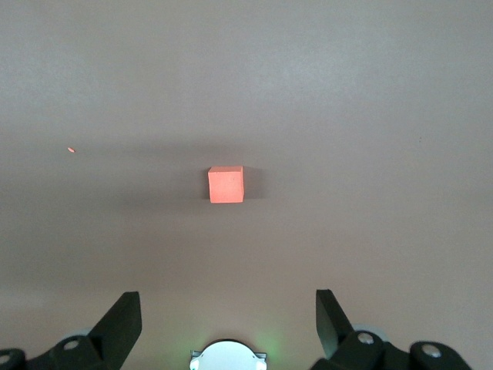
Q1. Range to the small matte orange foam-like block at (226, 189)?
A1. The camera is 55.7 cm from the small matte orange foam-like block at (226, 189).

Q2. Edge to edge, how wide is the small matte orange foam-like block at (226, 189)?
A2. Roughly 6.2 cm.

